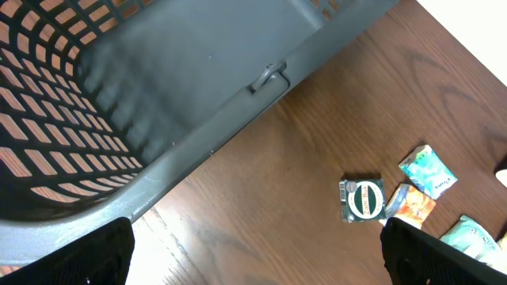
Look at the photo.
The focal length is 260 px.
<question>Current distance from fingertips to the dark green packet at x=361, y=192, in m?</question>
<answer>0.339</answer>
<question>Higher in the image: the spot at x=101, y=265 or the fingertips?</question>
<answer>the fingertips</answer>
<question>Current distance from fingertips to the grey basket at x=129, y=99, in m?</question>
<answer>0.346</answer>
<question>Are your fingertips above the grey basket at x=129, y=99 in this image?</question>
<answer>no</answer>
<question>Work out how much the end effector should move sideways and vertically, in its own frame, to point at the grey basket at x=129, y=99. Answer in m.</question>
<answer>left by 0.184 and down by 0.035</answer>
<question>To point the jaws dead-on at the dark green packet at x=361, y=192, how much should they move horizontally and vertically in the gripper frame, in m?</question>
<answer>right by 0.161 and down by 0.168</answer>
